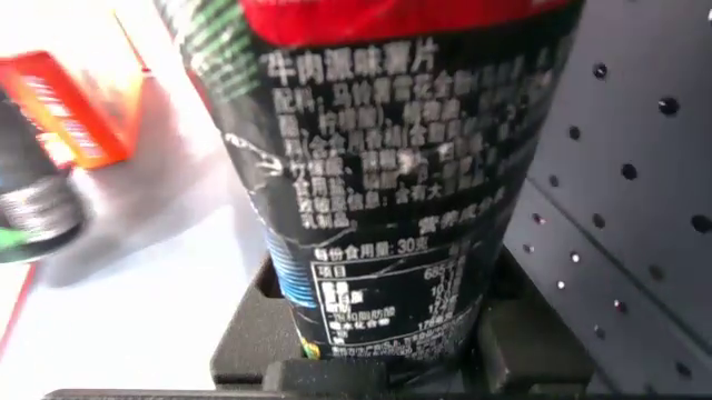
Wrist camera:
Depth to the point at (x=609, y=116), please. Reply in plain English. Along the camera's viewing axis, the point at (x=609, y=116) is 13.6 cm out.
Can you measure the point at (x=603, y=103) to the point at (x=597, y=202)? Reply in plain English. Going straight from the point at (x=603, y=103) to the point at (x=597, y=202) covers 4.4 cm.
Camera-to-point at (x=603, y=103) range? Reply in plain English. The photo places the point at (x=603, y=103) at a depth of 13.7 cm.
Give an estimate of the distance between the point at (x=643, y=27) and the point at (x=21, y=128). Reply in plain English. The actual distance between the point at (x=643, y=27) and the point at (x=21, y=128) is close to 29.4 cm.
Which of the point at (x=85, y=276) or the point at (x=21, y=128) is the shorter distance from the camera? Reply in plain English. Comparing the point at (x=85, y=276) with the point at (x=21, y=128), the nearer to the camera is the point at (x=21, y=128).
Distance of the point at (x=691, y=337) from the lens? Reply in plain English. Relative to the camera, the point at (x=691, y=337) sits at a depth of 13.2 cm.
For this image, determine the depth of the point at (x=597, y=202). Reply in plain English. The camera sees the point at (x=597, y=202) at a depth of 15.7 cm.
Quick one: depth of the point at (x=643, y=27)? Reply in plain English. By my estimate, the point at (x=643, y=27) is 11.3 cm from the camera.
